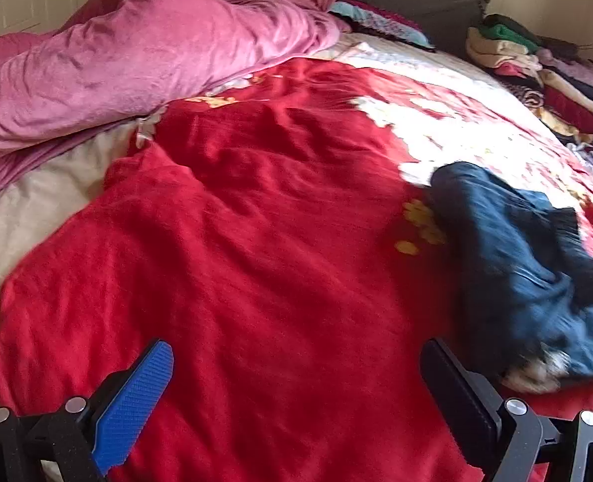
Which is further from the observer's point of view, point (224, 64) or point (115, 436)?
point (224, 64)

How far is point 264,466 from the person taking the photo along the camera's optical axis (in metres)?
0.121

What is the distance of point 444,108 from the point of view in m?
0.488

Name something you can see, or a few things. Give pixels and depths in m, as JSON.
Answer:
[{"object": "red bedspread", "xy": [245, 265], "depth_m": 0.195}]

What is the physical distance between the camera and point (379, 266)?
8.23 inches

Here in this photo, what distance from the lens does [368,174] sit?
0.277 metres

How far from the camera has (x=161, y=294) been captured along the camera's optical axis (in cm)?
17.4

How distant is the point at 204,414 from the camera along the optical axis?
0.136 meters

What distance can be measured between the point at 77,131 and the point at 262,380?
0.386 metres

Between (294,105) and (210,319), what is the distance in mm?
266

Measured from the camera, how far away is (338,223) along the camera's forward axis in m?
0.236

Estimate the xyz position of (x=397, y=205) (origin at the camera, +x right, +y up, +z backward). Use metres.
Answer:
(0.087, 0.031, -0.253)

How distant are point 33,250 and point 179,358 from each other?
15.8cm

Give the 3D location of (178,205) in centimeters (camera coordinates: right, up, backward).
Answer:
(-9.0, 2.8, -22.2)

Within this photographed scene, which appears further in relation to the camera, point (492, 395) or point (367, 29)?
point (367, 29)

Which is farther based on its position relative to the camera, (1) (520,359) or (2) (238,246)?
(2) (238,246)

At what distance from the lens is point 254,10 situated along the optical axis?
1.820 ft

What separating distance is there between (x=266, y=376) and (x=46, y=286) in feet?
0.531
